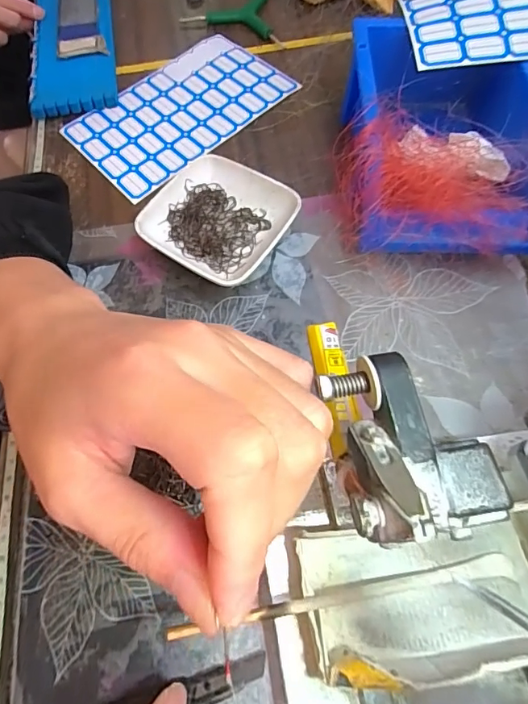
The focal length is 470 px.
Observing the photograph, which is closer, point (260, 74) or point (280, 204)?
point (280, 204)

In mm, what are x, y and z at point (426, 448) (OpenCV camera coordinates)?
(51, 27, 170)

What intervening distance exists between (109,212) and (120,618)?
0.26 metres

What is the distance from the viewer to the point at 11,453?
0.957ft

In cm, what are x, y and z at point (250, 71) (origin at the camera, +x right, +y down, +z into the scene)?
(-1.3, -27.7, 41.1)

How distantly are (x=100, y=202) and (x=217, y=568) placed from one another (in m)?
0.32

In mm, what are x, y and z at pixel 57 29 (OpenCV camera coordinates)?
(-213, -334, 404)

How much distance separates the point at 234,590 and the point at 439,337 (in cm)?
24.9

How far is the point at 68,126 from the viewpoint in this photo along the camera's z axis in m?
0.38

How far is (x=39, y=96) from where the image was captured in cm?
37.4

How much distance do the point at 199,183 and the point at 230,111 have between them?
96 mm

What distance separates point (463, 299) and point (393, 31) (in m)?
0.21

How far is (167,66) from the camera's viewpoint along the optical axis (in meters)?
0.41

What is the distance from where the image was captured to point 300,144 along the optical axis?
388 mm

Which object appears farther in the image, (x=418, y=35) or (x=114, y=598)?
(x=418, y=35)

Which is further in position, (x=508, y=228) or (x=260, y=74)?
(x=260, y=74)

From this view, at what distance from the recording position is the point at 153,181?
0.37 metres

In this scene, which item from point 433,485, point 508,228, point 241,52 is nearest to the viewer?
point 433,485

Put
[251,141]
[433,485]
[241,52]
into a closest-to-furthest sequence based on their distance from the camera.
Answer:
[433,485]
[251,141]
[241,52]

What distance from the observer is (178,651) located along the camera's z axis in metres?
0.27

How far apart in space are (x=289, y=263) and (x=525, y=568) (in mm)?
206

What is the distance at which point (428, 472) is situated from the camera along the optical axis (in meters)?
0.17

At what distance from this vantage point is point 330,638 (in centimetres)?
24.9
